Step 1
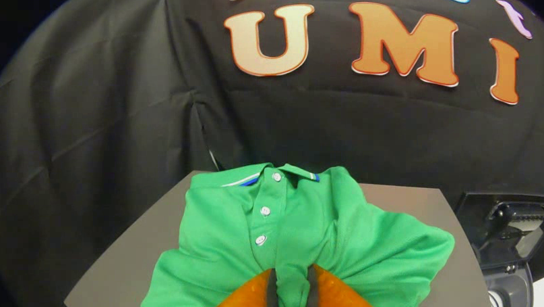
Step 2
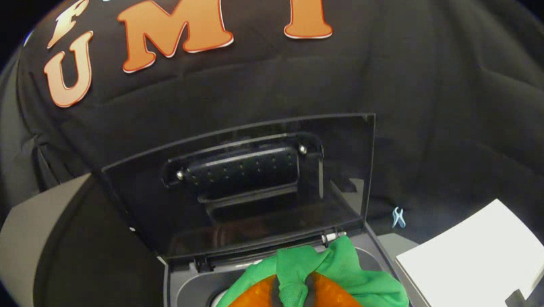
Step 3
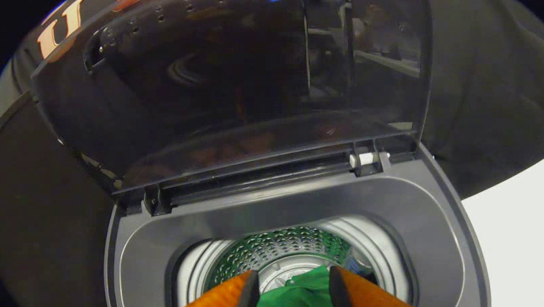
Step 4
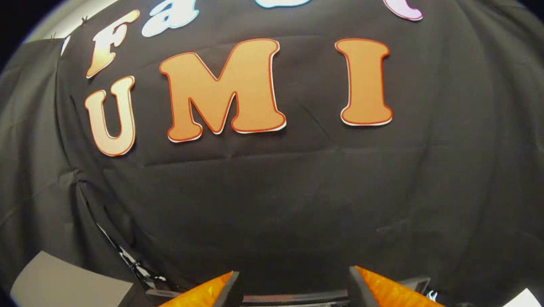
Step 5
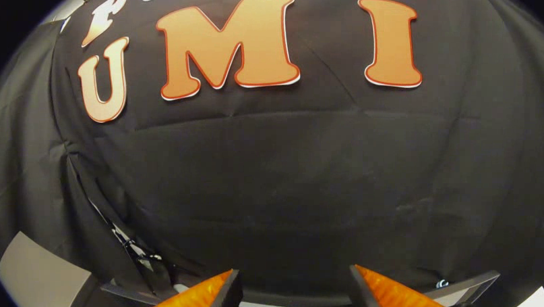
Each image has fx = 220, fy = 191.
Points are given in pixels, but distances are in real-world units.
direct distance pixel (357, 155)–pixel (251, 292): 98.1 centimetres
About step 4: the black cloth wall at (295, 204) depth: 73.3 centimetres
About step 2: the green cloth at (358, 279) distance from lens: 11.2 centimetres
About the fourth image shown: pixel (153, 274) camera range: 103.4 centimetres
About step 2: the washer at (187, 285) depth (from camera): 29.8 centimetres
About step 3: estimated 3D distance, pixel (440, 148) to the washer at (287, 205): 97.7 centimetres
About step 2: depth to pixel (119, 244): 28.7 centimetres
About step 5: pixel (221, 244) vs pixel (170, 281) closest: Pixel (221, 244)
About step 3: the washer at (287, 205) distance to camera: 22.7 centimetres
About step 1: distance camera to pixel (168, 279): 11.9 centimetres
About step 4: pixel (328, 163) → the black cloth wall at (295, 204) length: 20.0 centimetres
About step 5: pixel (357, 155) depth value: 59.3 centimetres
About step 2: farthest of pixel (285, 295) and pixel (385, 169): Pixel (385, 169)
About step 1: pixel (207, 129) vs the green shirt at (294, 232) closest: The green shirt at (294, 232)
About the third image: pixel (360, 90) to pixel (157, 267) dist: 32.4 centimetres
